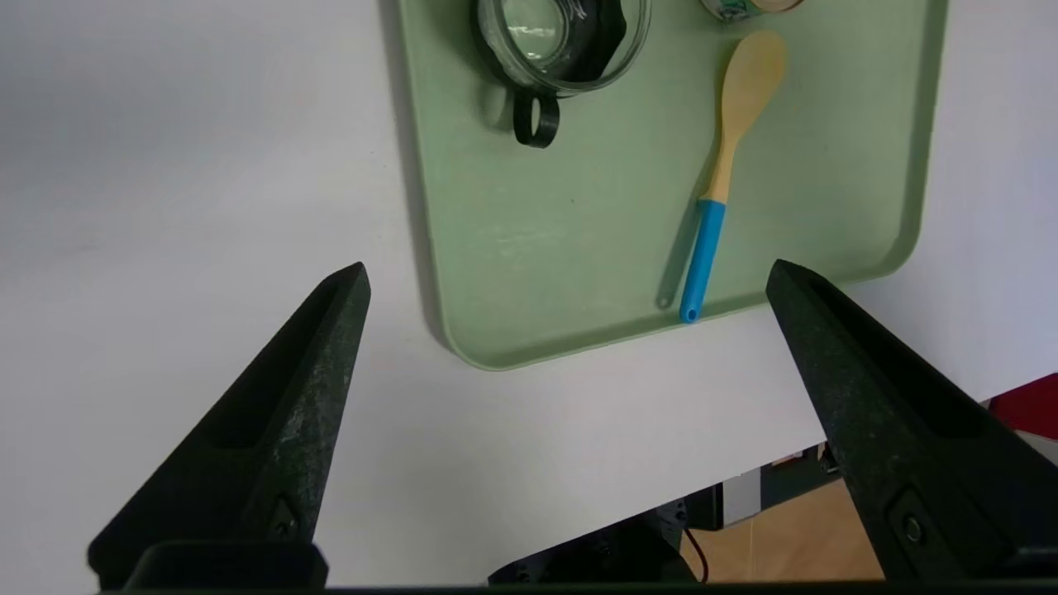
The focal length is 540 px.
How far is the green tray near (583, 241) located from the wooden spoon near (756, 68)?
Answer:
15.1 centimetres
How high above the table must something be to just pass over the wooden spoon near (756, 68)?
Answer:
1.9 centimetres
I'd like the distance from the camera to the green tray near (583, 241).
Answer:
31.2 centimetres
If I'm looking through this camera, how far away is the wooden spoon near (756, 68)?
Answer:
32.1 centimetres
